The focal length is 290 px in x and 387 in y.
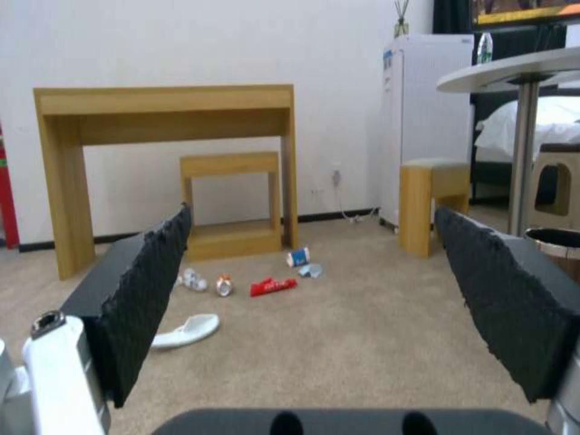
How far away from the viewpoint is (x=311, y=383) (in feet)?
2.719

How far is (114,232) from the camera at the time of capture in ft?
7.110

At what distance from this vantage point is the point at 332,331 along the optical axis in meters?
1.054

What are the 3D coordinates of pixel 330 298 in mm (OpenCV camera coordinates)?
(177, 264, 1270)

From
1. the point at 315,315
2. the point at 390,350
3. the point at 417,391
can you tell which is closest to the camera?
the point at 417,391

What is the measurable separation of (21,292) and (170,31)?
1.542 metres

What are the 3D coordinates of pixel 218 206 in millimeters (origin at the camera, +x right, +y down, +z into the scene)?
(-569, -68, 2293)

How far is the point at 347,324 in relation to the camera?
3.573 feet

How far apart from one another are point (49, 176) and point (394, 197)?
6.835ft

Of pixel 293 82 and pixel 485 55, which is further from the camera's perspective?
pixel 293 82

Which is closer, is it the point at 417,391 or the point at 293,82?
the point at 417,391

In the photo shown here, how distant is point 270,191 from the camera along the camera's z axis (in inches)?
76.25

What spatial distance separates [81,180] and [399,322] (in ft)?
6.327

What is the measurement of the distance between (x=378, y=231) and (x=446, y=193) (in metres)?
0.581

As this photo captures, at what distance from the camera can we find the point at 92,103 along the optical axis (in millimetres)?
1511

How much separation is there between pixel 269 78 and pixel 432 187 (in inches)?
53.89

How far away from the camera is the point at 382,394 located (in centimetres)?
78.5

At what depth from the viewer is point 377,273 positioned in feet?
4.859

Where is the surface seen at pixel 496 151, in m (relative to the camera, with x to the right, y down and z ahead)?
(1.770, -0.432, 2.442)

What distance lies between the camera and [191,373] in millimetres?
886

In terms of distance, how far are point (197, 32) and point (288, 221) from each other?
1283mm

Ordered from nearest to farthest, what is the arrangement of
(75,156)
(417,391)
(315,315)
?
(417,391) < (315,315) < (75,156)

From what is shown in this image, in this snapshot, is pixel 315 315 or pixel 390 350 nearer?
pixel 390 350
